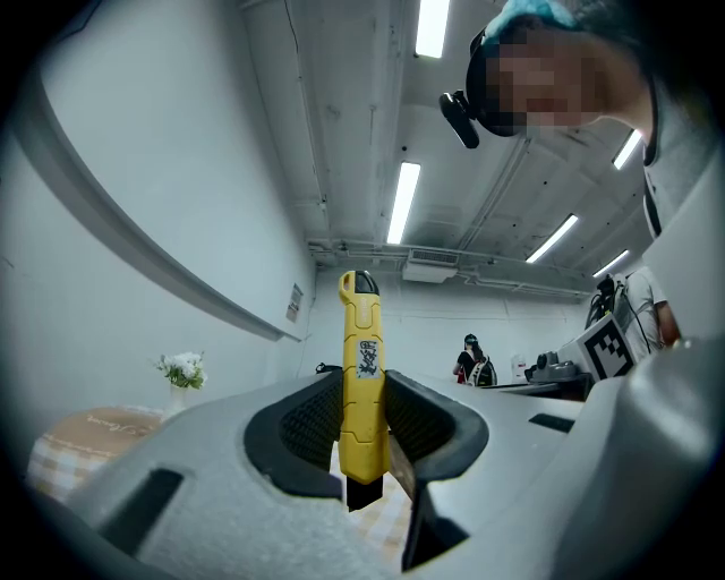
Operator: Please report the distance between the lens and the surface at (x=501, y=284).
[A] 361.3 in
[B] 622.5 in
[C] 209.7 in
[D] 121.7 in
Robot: [D]
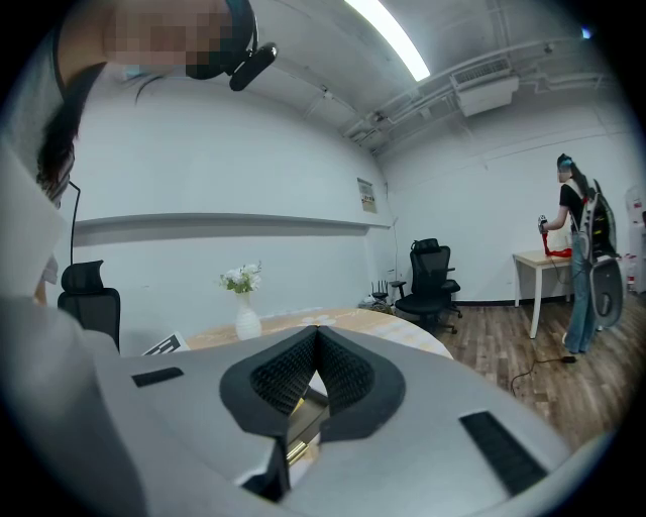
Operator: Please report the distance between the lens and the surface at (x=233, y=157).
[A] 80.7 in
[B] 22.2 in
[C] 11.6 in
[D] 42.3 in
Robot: [D]
